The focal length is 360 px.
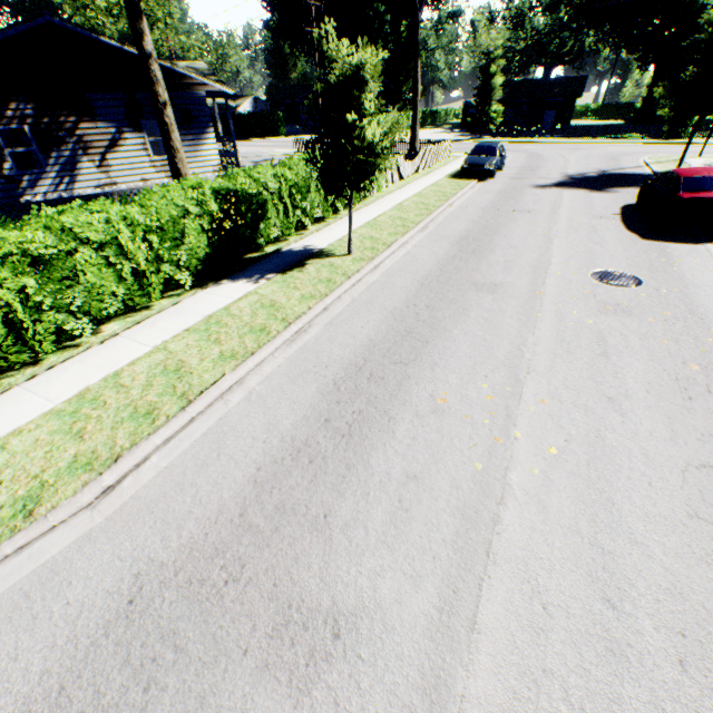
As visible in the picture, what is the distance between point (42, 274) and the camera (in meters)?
6.31

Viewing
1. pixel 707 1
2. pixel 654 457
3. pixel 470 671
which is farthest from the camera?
pixel 707 1

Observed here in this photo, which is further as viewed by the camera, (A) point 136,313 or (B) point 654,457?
(A) point 136,313

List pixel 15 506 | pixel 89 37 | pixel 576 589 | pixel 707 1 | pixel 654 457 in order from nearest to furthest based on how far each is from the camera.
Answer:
pixel 576 589 → pixel 15 506 → pixel 654 457 → pixel 89 37 → pixel 707 1

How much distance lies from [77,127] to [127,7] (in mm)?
5203

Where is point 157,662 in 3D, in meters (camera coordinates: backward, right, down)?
(-3.03, -1.69, 2.60)

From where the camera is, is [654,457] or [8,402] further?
[8,402]

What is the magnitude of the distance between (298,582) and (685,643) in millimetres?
3411

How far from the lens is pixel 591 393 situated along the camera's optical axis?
5.58 metres

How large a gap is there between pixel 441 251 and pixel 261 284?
222 inches

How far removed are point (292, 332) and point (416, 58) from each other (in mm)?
26675

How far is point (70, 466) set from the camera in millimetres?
4629

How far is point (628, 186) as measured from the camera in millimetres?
17844

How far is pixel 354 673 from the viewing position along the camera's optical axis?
2.94m

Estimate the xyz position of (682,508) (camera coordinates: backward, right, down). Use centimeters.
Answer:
(-400, 366, 171)

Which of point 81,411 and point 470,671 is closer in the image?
point 470,671

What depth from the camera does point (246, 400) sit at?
5.74m

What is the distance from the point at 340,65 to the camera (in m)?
8.36

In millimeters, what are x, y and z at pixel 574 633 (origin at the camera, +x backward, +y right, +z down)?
(-3107, 1898, 2413)

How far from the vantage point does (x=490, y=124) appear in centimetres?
3950

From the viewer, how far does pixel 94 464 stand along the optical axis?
465 centimetres

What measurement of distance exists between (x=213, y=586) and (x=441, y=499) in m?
2.57

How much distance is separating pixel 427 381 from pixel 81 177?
17.8m
